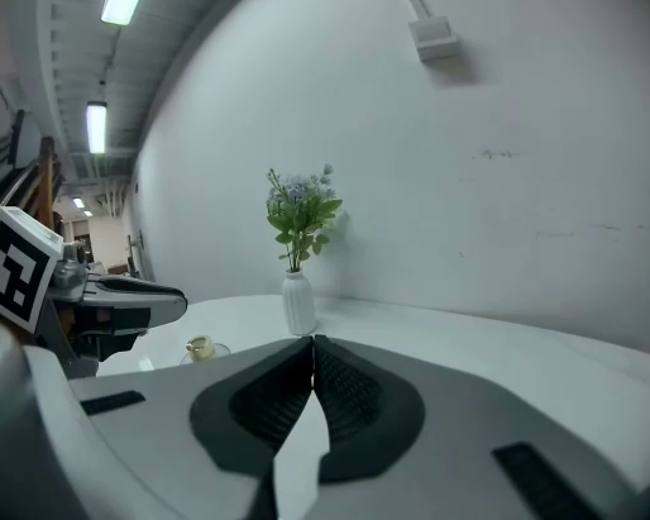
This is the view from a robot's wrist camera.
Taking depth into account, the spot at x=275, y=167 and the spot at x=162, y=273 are 80.9 inches apart.
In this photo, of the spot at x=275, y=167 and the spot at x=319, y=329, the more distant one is the spot at x=275, y=167.
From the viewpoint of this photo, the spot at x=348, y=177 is 16.0 inches away.
